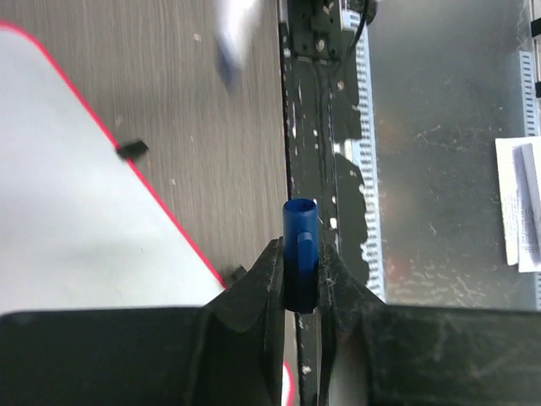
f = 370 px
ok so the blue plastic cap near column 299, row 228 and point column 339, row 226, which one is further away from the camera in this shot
Point column 339, row 226
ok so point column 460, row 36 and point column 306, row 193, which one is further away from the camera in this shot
Point column 460, row 36
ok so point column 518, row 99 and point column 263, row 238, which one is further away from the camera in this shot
Point column 518, row 99
